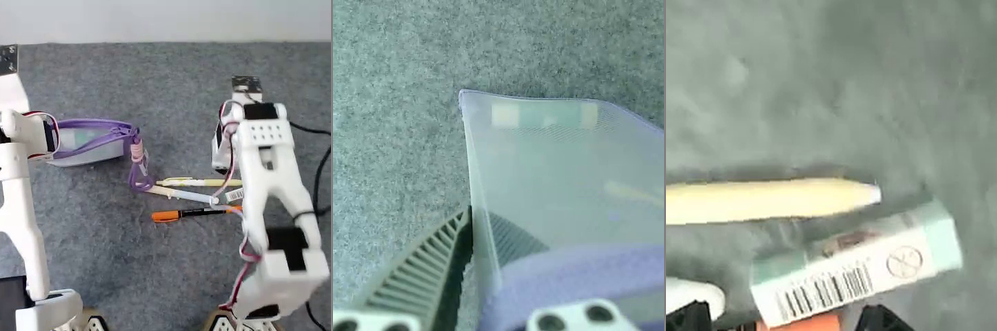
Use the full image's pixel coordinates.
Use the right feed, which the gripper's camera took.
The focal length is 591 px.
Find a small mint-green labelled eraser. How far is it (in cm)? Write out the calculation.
Position in the image: (854, 267)
Endpoints: (752, 297), (956, 229)
Size in the image = √((956 − 752)² + (297 − 229)²) = 215 px
Actual size ≈ 6.1 cm
Distance = focal length × actual size ÷ size in the image = 591 × 6.1 ÷ 215 = 16.8 cm
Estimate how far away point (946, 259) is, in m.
0.170
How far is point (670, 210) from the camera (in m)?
0.174
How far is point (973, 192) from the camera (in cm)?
17.8
